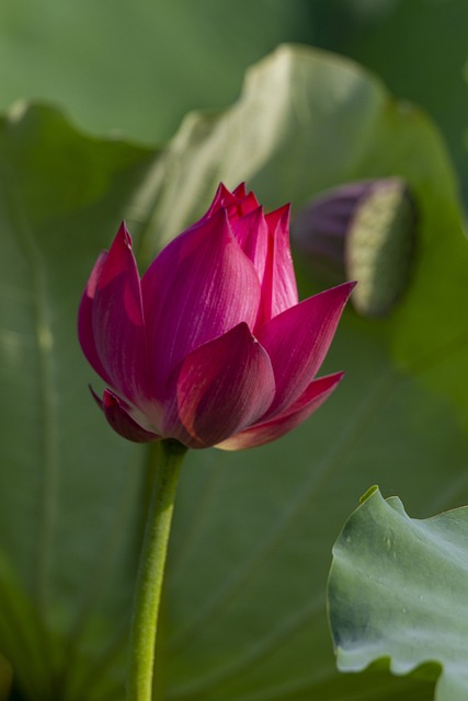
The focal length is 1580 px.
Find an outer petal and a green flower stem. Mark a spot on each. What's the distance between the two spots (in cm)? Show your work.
Outer petal: pixel (196, 295), depth ≈ 74.6 cm
Green flower stem: pixel (151, 570), depth ≈ 75.4 cm
Offset across the image ≈ 13.3 cm
Depth offset = 75.4 - 74.6 = 0.8 cm
Straight-line distance = √(offset across the image² + depth offset²) = √(13.3² + 0.8²) = 13.3 cm
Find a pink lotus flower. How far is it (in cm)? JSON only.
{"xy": [209, 333], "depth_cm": 74.8}
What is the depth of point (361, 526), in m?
0.761
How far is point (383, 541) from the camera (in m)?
0.771
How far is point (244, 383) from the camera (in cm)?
74.0
